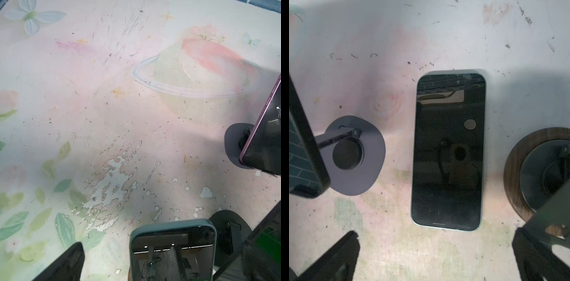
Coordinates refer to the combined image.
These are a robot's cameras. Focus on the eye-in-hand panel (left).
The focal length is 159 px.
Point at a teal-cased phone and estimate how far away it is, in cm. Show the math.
Position in the image: (172, 254)
Edges: (129, 251), (215, 251)
Span in the image = 215 - 129 = 86 px
Actual span ≈ 7.6 cm
Depth = focal length · actual span / span in the image = 159 · 7.6 / 86 = 14.1 cm
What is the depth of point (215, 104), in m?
0.313
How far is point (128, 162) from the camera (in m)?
0.267
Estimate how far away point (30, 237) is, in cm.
22.8
